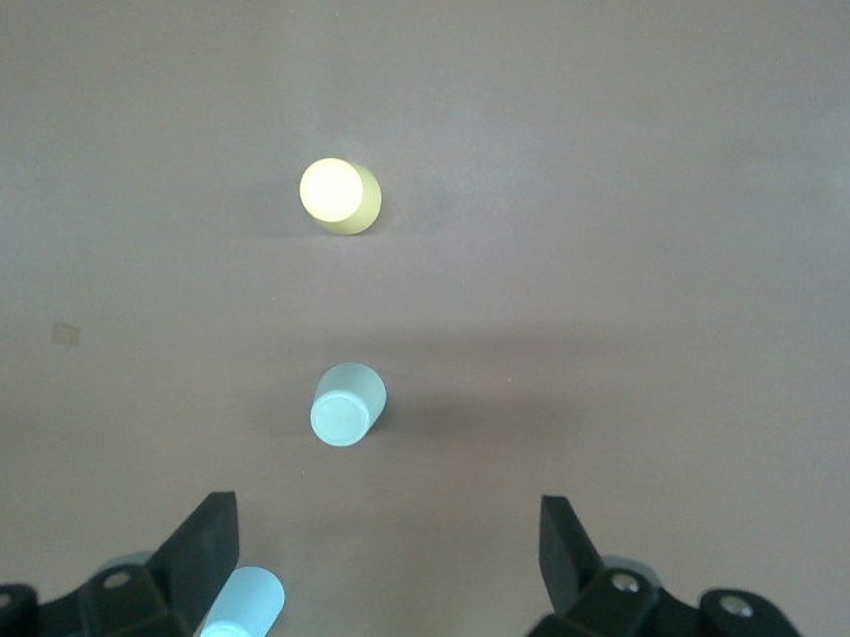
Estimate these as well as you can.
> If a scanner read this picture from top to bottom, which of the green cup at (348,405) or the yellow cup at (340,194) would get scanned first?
The yellow cup.
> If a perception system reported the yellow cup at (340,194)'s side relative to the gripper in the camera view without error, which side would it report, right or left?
Left.
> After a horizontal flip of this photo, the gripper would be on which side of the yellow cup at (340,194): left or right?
Left.
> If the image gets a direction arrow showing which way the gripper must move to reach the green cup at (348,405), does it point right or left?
Left.
